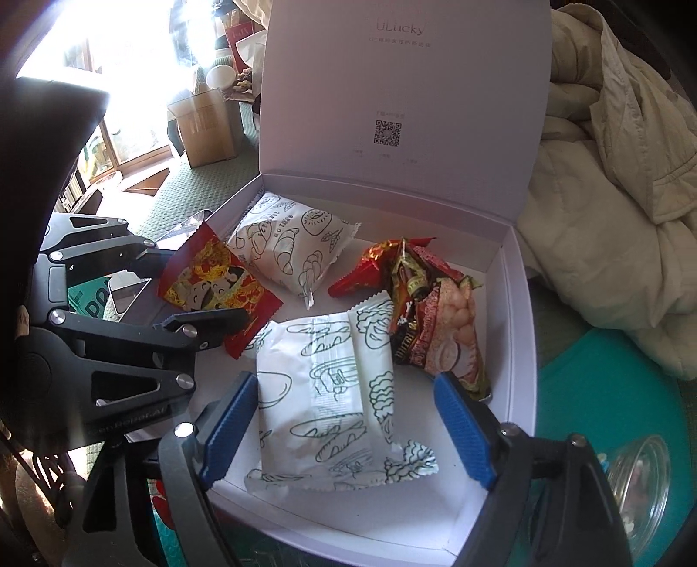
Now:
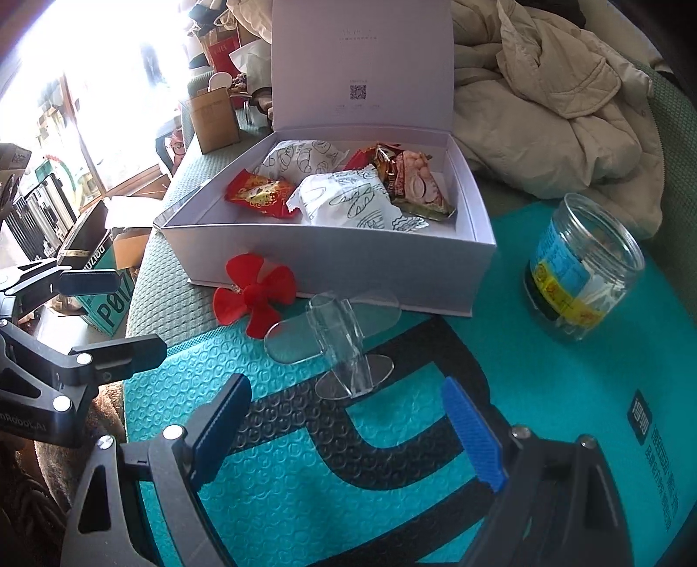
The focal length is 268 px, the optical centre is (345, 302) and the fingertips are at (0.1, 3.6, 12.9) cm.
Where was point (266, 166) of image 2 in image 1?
[233, 247]
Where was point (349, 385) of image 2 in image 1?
out of view
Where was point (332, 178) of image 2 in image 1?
[308, 347]
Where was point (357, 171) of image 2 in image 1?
[358, 316]
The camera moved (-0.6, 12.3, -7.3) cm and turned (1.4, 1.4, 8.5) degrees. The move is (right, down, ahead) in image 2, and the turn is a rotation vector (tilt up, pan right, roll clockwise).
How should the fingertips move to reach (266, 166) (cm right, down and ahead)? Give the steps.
Same point in image 1: (233, 247)
Lens distortion: too large to triangulate
Depth by eye ≈ 25.2 cm
Right of the camera ≈ -8.5 cm
Down from the camera ≈ -14.5 cm
From the fingertips = (right, down, depth) − fingertips = (-8.5, -14.5, 25.2) − (0.1, 3.6, 12.9) = (-8.6, -18.1, 12.3) cm
Would the fingertips close on that exact spot? no
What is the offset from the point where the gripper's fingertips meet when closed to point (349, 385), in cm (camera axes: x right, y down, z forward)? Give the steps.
Same point in image 1: out of view, so can't triangulate
Depth by eye ≈ 13.5 cm
Right of the camera = (x − centre x) × depth ÷ focal length = (349 − 345) × 13.5 ÷ 268 = 0.2 cm
Down from the camera = (y − centre y) × depth ÷ focal length = (385 − 302) × 13.5 ÷ 268 = 4.2 cm
From the fingertips = (right, down, depth) − fingertips = (0.2, 4.2, 13.5) − (0.1, 3.6, 12.9) = (0.1, 0.6, 0.6) cm
Would the fingertips close on that exact spot? yes
